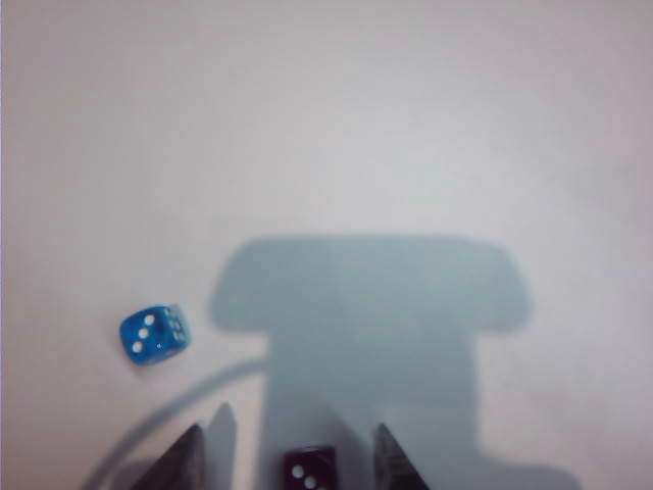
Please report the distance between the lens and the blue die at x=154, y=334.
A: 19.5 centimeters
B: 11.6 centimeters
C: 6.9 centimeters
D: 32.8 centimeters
B
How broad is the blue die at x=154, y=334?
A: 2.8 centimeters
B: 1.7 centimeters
B
